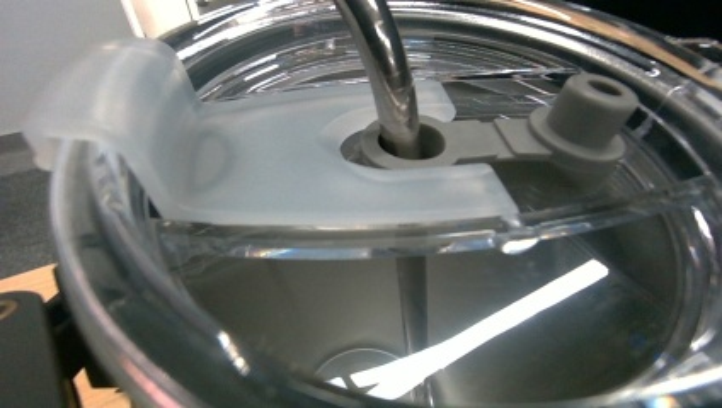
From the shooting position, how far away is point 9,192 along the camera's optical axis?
4.197 ft

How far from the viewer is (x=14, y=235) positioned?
1148 mm

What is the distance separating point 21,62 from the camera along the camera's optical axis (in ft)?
4.31

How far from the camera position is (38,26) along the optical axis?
1280mm

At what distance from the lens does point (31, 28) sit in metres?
1.27

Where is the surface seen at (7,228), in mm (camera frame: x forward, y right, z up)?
(1169, -1126, -78)

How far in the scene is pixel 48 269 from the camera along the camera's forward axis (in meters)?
0.34

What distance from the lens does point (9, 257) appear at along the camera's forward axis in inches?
42.91

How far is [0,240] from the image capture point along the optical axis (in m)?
1.13

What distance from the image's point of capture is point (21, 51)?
1.30 meters

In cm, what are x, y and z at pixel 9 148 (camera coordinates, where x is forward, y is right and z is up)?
(143.4, -137.3, 21.7)

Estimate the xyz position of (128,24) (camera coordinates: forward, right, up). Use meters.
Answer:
(1.390, -0.882, 0.683)
